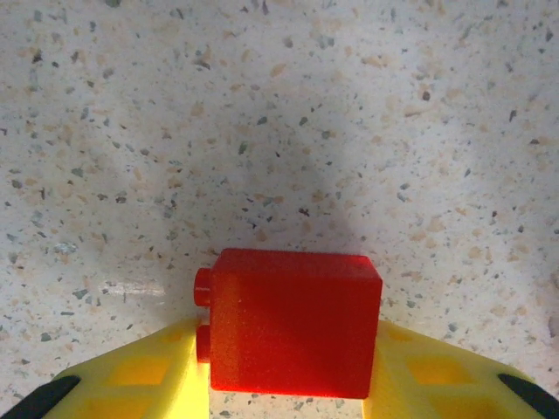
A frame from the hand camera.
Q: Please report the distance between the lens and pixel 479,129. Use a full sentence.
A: The depth of pixel 479,129 is 0.083 meters.
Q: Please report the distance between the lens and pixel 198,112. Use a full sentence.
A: The depth of pixel 198,112 is 0.083 meters.
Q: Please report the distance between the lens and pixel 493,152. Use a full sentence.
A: The depth of pixel 493,152 is 0.085 meters.
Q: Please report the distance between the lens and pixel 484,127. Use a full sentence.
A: The depth of pixel 484,127 is 0.083 meters.
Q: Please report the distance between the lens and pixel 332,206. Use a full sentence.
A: The depth of pixel 332,206 is 0.088 meters.
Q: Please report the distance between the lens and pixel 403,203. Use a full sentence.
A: The depth of pixel 403,203 is 0.087 meters.
